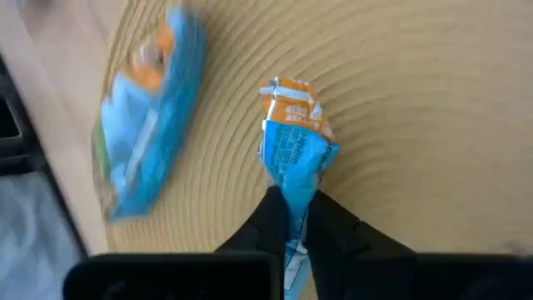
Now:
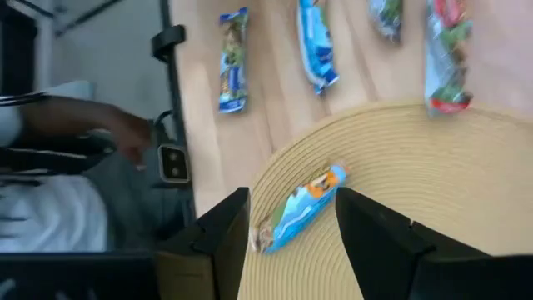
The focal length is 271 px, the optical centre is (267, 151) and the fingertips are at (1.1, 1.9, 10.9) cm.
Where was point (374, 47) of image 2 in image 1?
out of view
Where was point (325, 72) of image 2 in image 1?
out of view
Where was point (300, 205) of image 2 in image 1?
[128, 114]
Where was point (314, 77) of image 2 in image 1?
out of view
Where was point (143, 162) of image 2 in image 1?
out of view
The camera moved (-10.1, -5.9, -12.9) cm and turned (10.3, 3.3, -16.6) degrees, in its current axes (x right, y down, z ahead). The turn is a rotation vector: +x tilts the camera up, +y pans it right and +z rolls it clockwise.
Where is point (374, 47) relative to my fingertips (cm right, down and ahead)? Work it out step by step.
Match in image 1: out of view, so can't triangulate
Depth ≈ 28.7 cm
Right of the camera ≈ 11.5 cm
Down from the camera ≈ -11.2 cm
From the fingertips = (right, down, depth) − fingertips = (11.5, -11.2, 28.7) − (1.1, 1.9, 10.9) = (10.4, -13.1, 17.8) cm
If I closed now, would that point be between the fingertips? no
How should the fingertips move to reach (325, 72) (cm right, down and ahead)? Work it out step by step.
Match in image 1: out of view, so can't triangulate
Depth ≈ 27.7 cm
Right of the camera = (x − centre x) × depth / focal length = (325 − 267) × 27.7 / 271 = 5.9 cm
Down from the camera = (y − centre y) × depth / focal length = (72 − 151) × 27.7 / 271 = -8.1 cm
From the fingertips = (right, down, depth) − fingertips = (5.9, -8.1, 27.7) − (1.1, 1.9, 10.9) = (4.8, -10.0, 16.8) cm
If I closed now, would that point be between the fingertips? no
